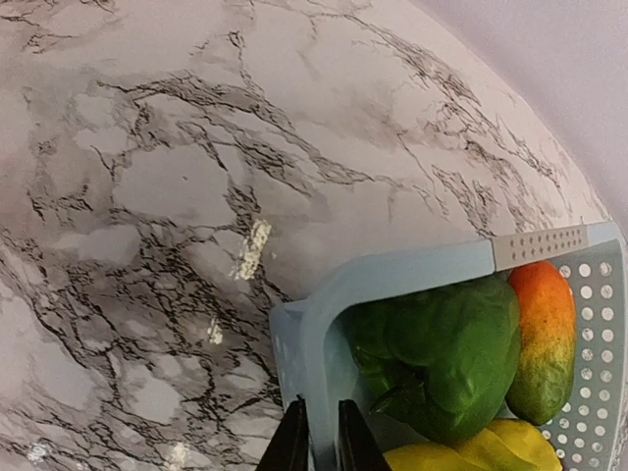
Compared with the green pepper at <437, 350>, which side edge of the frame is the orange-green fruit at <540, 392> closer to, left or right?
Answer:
Right
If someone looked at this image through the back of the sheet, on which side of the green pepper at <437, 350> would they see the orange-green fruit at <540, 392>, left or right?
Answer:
Left
